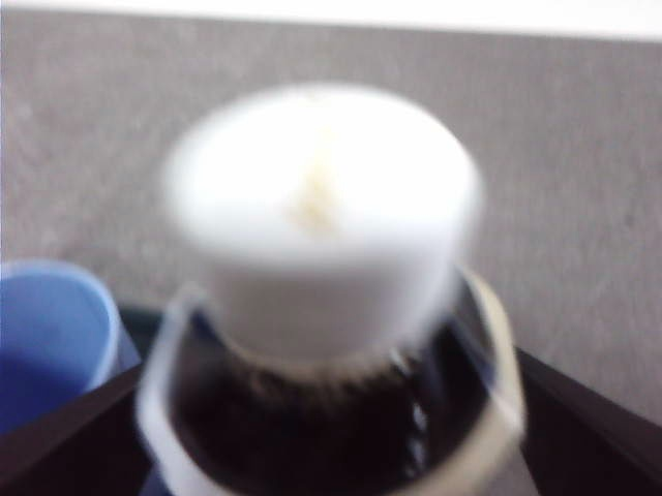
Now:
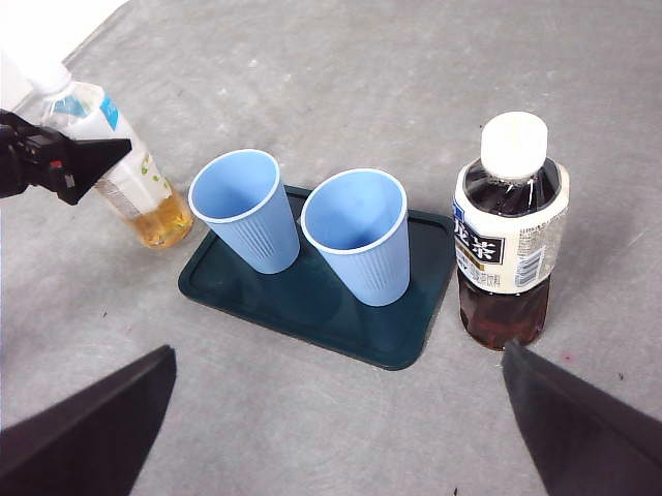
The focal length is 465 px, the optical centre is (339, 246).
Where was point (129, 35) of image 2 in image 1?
out of view
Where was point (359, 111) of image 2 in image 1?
[130, 163]
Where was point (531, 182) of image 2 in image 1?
[413, 370]
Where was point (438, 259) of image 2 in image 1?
hidden
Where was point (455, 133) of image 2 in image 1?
hidden
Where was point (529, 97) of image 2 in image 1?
hidden
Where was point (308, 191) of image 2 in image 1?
hidden
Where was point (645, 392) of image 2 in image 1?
out of view
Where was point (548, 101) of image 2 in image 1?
hidden
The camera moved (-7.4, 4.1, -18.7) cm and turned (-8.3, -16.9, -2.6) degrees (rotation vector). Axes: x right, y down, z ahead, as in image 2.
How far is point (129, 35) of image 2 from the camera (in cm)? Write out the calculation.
Match in image 1: out of view, so can't triangulate
Depth by eye ≈ 85.3 cm
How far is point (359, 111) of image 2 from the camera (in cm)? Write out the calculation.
Match in image 1: (130, 163)
Lens distortion: small
With the camera's turn undone = (130, 163) rotated by (8.3, 16.9, 2.6) degrees = (280, 95)
Shift in x = 280 - 359 = -79 px
Pixels from centre = 280 - 339 = -59 px
Depth = (focal length × move right - pixels from centre × move ahead) / shift = (465 × (-7.4) - (-59) × (-18.7)) / (-79) = (-3441 - 1103.3) / (-79) = -4544.3 / (-79) = 57.5 cm
